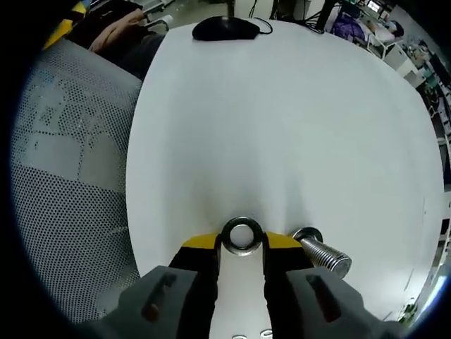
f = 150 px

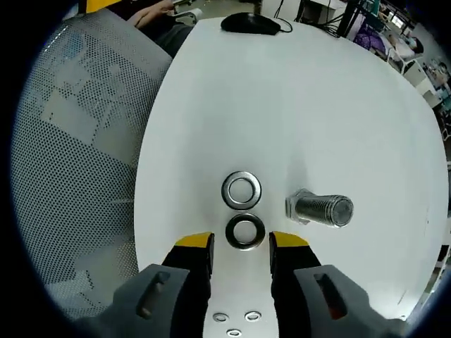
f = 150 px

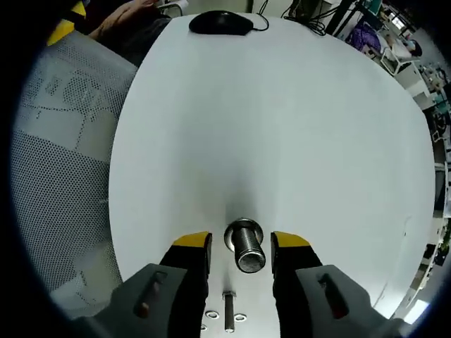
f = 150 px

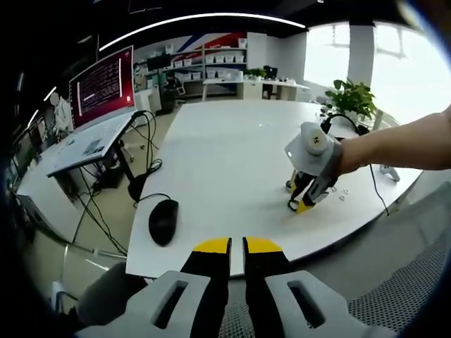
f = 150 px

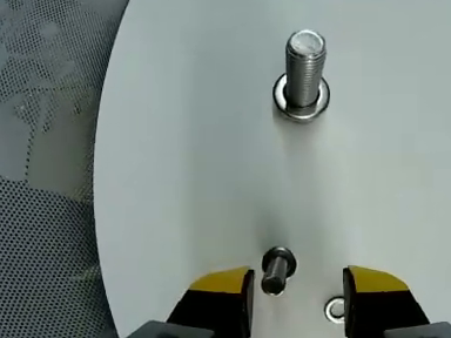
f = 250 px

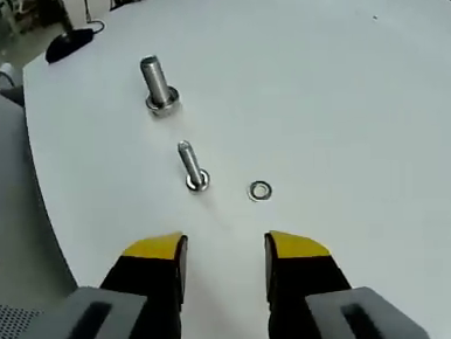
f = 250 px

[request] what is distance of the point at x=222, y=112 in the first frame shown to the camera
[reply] 0.148 meters
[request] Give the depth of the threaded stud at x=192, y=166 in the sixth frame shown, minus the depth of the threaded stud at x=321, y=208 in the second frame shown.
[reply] 0.110 meters
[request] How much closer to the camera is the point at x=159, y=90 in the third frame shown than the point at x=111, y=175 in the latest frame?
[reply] 0.065 meters
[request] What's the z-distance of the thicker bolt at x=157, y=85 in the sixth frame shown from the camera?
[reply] 0.227 meters
